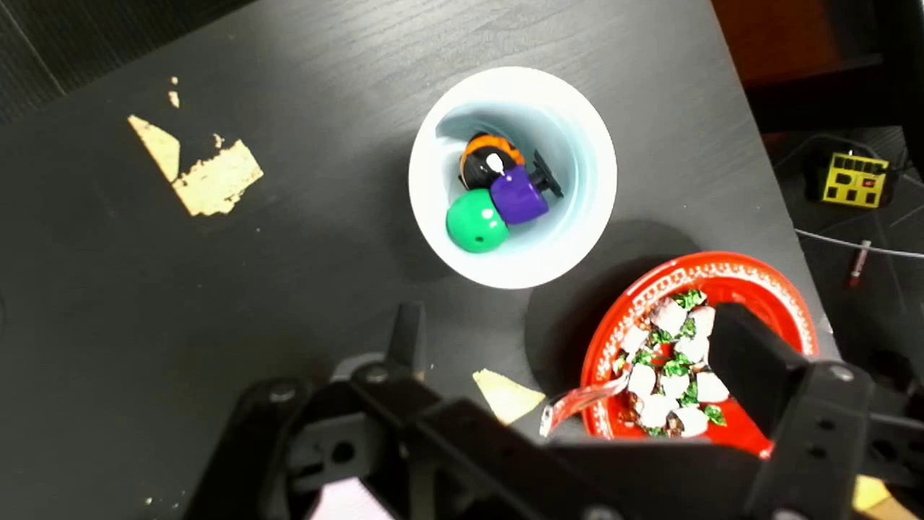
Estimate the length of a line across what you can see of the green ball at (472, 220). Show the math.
True size ~ 3.3 cm
Endpoints: (459, 197), (490, 251)
Apparent size = sqrt((490 - 459)**2 + (251 - 197)**2) = 62 px
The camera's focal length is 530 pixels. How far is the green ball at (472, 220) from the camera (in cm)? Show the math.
Depth = focal length * true size / apparent size = 530 * 3.3 / 62 = 28.2 cm
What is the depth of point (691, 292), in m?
0.377
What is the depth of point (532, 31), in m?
0.342
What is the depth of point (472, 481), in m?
0.081
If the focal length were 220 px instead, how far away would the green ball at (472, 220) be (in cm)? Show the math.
Depth = focal length * true size / apparent size = 220 * 3.3 / 62 = 11.7 cm
